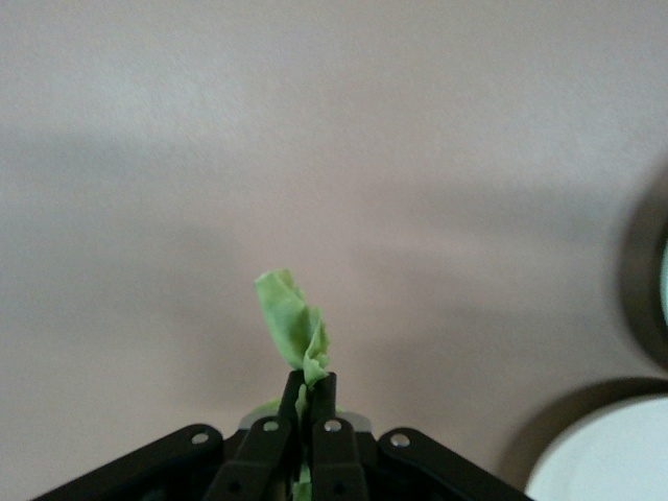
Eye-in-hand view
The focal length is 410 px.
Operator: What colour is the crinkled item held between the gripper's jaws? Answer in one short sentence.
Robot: The crinkled item is light green.
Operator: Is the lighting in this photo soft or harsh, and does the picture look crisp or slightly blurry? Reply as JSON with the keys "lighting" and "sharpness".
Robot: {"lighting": "soft", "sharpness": "slightly blurry"}
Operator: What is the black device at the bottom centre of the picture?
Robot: A robotic gripper
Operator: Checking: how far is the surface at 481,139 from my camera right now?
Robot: ~252 mm.
